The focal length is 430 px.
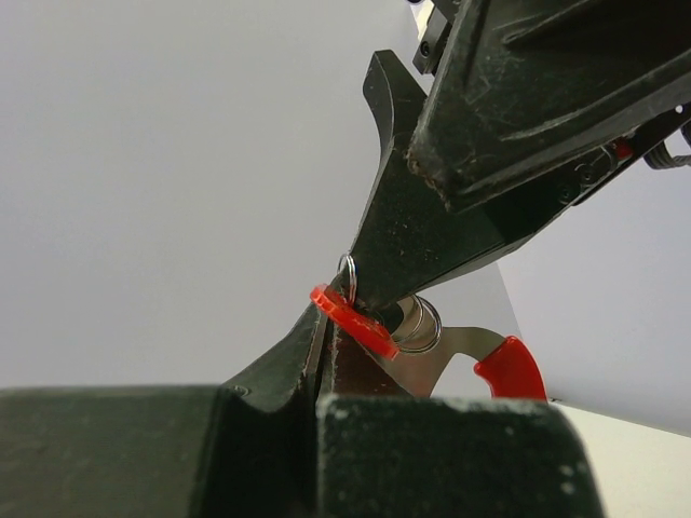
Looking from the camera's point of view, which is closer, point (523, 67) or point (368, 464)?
point (368, 464)

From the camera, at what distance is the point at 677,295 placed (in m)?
0.653

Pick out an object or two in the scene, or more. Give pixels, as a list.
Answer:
- red curved carabiner-like clip [509,368]

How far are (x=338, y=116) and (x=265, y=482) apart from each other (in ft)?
2.592

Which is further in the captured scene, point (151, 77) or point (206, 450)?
point (151, 77)

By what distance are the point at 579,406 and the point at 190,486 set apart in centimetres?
102.7

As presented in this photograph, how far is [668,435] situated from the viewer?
26.30 inches

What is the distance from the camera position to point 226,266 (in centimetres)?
69.4

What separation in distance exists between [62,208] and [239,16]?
417 mm

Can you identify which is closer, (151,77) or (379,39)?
(151,77)

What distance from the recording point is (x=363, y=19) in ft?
2.667

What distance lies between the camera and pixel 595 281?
0.772 meters

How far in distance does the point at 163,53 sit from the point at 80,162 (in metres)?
0.210

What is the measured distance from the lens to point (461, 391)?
3.008 ft

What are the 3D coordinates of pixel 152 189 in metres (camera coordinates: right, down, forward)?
(-0.289, -0.113, 0.641)

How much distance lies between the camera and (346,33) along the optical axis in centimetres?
79.5

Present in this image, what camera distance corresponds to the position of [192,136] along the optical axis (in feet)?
2.185

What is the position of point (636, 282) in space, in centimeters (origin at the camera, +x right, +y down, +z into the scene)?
(49.1, 3.1, 70.3)
